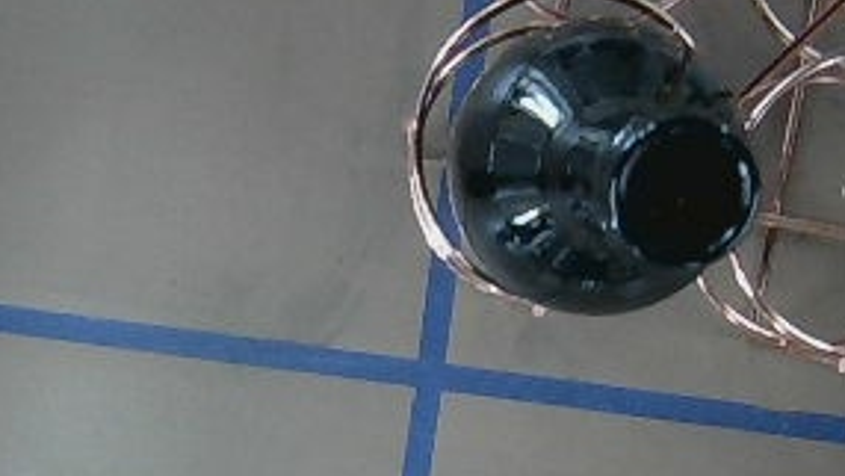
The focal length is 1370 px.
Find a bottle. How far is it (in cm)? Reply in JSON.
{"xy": [604, 172], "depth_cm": 23.8}
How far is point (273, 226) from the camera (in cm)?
48.6
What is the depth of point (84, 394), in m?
0.49
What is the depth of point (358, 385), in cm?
49.1
